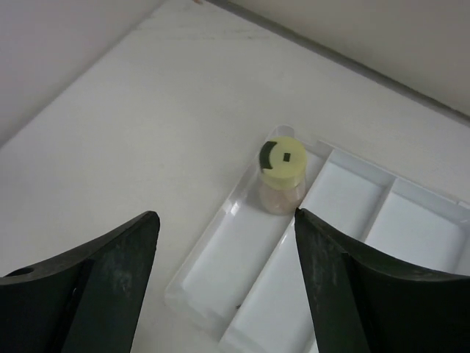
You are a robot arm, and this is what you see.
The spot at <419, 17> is 93 mm above the work surface.
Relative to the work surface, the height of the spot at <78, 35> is 44 mm.
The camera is 365 mm above the work surface.
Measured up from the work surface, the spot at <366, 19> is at 66 mm.
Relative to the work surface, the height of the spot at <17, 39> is 92 mm.
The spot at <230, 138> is 0 mm above the work surface.
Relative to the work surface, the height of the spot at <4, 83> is 57 mm.
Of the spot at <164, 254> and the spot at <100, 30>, the spot at <164, 254> is lower.
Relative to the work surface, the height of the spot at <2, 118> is 19 mm.
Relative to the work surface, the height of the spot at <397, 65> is 19 mm.
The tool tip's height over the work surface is 221 mm.
